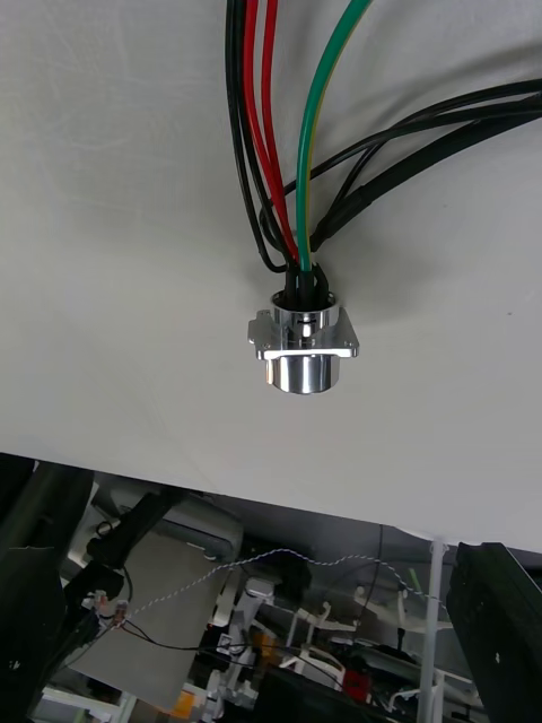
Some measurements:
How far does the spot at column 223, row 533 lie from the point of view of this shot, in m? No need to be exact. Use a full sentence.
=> The spot at column 223, row 533 appears at a camera distance of 1.26 metres.
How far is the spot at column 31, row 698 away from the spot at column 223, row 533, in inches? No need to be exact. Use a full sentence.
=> Taking depth into account, the spot at column 31, row 698 and the spot at column 223, row 533 are 49 inches apart.
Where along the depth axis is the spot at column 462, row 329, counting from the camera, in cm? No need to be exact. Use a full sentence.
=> Seen from the camera, the spot at column 462, row 329 lies at a depth of 14 centimetres.
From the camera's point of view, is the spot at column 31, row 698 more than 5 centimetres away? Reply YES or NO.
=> YES
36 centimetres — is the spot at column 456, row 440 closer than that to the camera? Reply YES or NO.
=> YES
